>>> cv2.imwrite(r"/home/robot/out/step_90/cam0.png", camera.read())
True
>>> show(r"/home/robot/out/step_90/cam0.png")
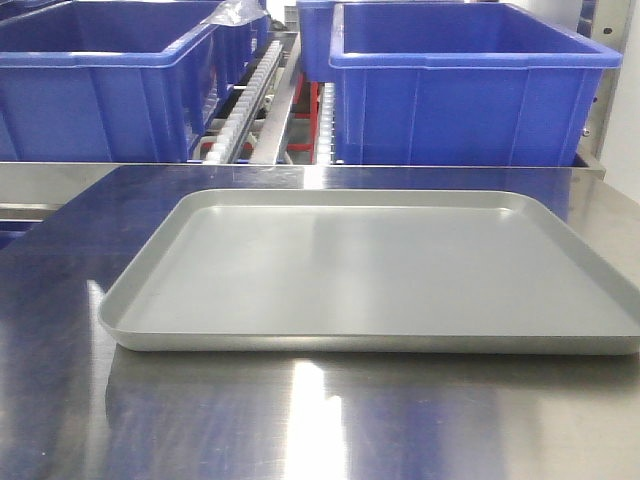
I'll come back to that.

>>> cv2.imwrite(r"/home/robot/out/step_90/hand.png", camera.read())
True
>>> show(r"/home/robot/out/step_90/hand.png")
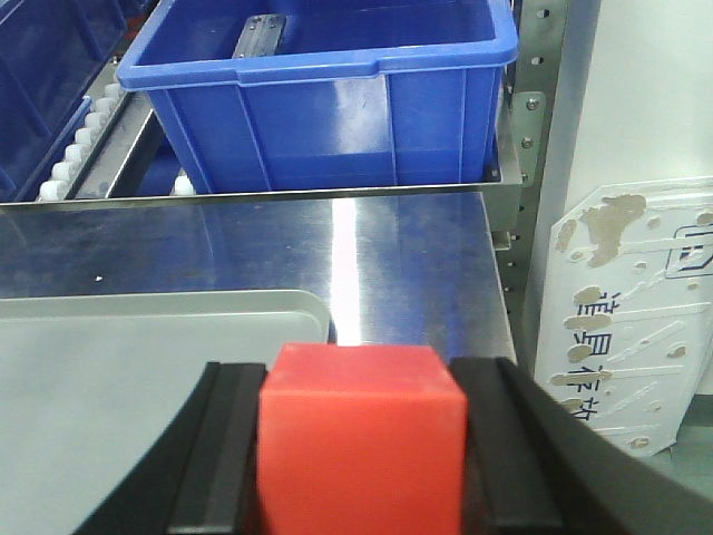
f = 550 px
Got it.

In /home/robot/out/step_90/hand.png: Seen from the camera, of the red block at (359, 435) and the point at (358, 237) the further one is the point at (358, 237).
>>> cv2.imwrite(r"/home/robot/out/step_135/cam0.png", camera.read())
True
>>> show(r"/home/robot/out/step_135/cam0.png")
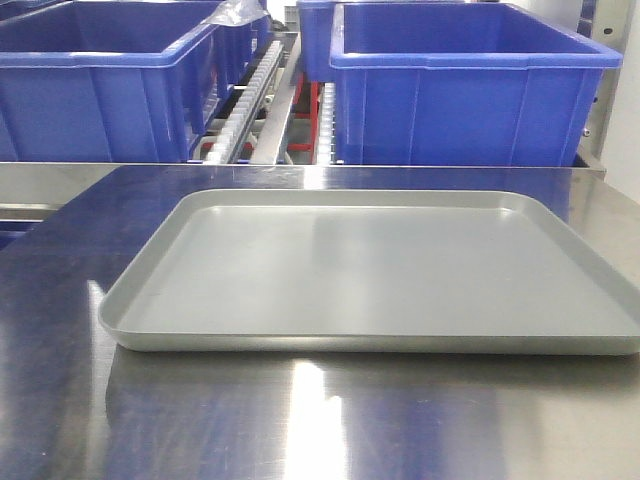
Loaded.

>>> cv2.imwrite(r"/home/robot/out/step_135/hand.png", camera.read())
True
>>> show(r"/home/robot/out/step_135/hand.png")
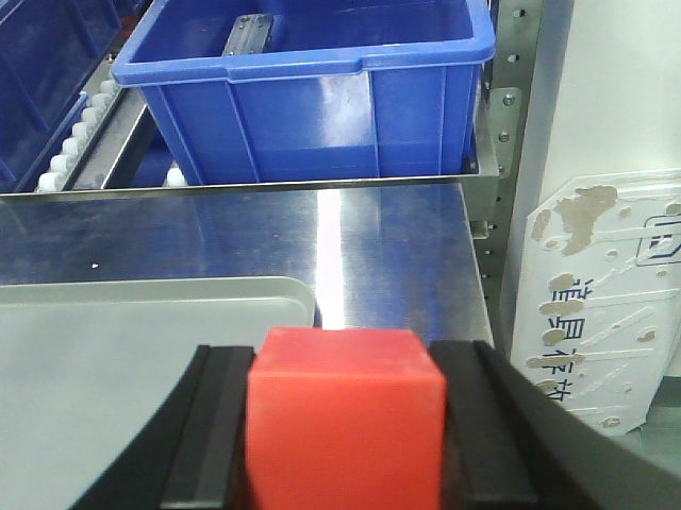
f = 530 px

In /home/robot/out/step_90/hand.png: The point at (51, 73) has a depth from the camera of 31.2 inches.
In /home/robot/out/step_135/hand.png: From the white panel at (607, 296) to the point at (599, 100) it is 14.9 inches.
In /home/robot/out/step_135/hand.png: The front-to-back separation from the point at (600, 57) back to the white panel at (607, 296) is 9.8 inches.
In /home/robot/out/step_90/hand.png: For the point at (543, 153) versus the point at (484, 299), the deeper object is the point at (543, 153).
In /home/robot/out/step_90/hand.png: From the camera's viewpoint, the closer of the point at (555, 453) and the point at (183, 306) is the point at (555, 453).
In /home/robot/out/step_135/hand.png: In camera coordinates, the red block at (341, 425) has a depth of 3.5 inches.
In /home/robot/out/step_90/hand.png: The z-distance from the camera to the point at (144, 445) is 15.3 inches.
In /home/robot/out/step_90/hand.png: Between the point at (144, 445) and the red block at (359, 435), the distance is 13.9 inches.
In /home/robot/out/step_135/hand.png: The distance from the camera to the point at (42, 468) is 13.9 inches.
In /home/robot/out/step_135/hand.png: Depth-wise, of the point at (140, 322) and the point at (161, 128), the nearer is the point at (140, 322).
